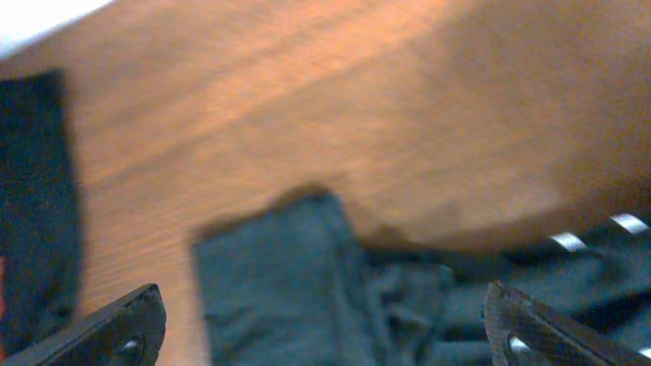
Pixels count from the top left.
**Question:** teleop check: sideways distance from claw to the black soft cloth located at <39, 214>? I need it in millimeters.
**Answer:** 270 left

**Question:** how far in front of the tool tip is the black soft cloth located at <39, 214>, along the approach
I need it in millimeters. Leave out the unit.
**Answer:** 193

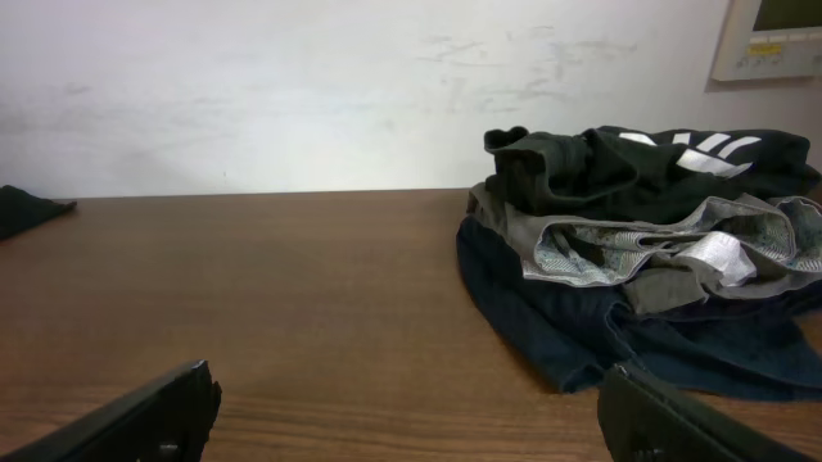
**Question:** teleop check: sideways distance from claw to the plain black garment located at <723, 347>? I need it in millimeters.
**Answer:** 224 right

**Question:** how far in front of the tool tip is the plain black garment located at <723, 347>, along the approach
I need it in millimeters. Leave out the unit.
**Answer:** 163

